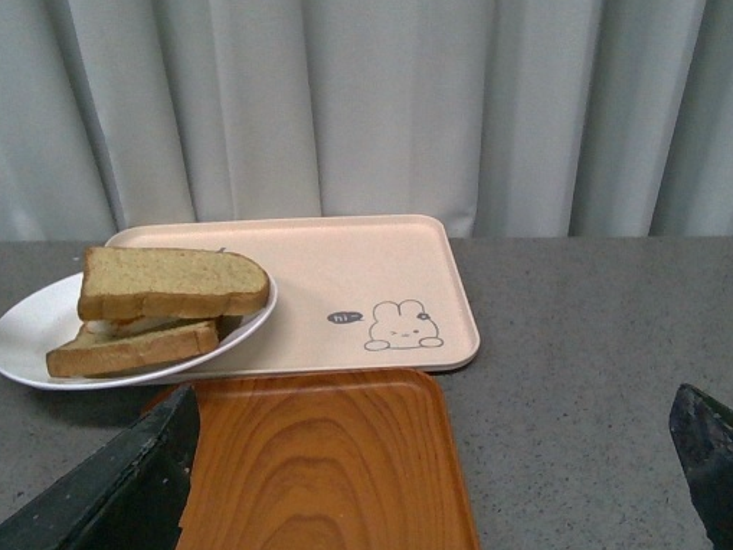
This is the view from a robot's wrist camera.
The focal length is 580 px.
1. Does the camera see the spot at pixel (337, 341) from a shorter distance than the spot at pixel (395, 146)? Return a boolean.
true
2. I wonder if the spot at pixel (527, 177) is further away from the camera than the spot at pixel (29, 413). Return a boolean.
true
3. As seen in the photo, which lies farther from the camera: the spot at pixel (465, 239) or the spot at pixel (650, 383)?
the spot at pixel (465, 239)
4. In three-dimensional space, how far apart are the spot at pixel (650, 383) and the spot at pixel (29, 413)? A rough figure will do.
48cm
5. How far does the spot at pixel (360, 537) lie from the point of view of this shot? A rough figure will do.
34cm
